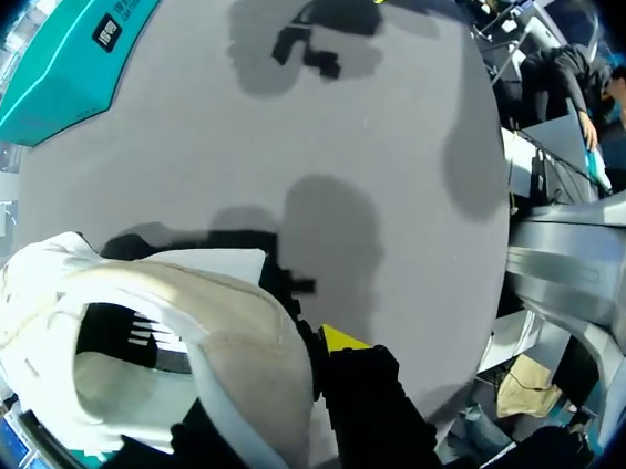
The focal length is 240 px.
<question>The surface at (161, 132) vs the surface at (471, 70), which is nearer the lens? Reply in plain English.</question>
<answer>The surface at (161, 132) is closest.</answer>
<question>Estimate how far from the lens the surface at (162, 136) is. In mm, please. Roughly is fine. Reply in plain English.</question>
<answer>Roughly 221mm.</answer>
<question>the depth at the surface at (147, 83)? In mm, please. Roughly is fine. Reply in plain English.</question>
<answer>The surface at (147, 83) sits about 210mm away.</answer>
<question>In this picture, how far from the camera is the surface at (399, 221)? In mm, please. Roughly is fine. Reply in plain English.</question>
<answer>I'd estimate 256mm.</answer>
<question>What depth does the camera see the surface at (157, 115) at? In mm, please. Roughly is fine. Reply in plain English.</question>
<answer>It's about 217mm away.</answer>
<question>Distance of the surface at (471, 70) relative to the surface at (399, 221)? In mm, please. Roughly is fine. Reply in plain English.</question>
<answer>Best guess: 317mm.</answer>
